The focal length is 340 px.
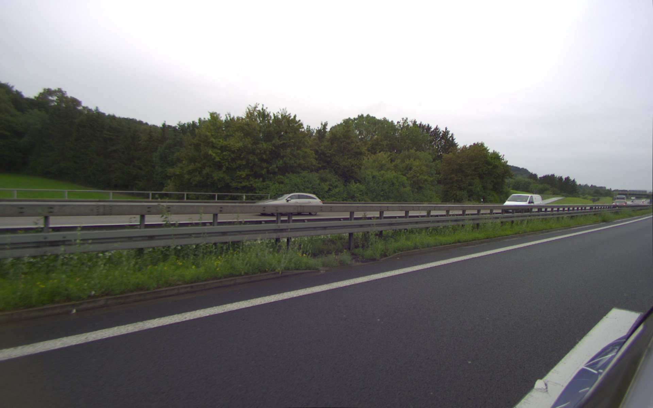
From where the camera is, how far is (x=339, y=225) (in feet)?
28.6

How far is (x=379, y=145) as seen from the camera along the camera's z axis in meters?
60.9

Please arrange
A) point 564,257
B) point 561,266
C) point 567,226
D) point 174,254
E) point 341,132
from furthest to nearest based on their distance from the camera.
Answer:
point 341,132
point 567,226
point 564,257
point 561,266
point 174,254

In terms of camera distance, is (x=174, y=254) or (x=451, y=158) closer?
(x=174, y=254)

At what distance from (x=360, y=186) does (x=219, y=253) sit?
1097 inches

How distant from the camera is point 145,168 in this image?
77.2 m

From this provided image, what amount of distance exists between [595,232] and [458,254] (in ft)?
39.6

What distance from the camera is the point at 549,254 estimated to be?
9.54 m

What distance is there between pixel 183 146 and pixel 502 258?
989 inches

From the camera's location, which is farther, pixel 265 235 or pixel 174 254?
pixel 265 235

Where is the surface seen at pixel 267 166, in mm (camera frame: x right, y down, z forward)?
(-5009, -2977, 30769)

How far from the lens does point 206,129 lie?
28.9 m

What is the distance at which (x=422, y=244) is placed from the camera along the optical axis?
401 inches

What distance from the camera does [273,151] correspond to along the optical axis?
30.0 m

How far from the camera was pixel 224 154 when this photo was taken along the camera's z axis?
28202mm

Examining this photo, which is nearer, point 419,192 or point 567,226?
point 567,226

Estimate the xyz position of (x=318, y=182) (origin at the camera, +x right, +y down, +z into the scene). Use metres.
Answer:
(-0.34, -1.58, 30.70)

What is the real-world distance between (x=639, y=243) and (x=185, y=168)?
27576 mm

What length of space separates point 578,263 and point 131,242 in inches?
385

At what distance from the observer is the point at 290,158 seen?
30.2m

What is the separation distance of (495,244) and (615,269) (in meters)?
3.91

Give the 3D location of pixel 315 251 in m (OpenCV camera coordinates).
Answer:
(-0.18, 1.29, 8.91)

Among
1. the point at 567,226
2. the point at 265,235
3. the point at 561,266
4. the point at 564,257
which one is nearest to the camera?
the point at 265,235
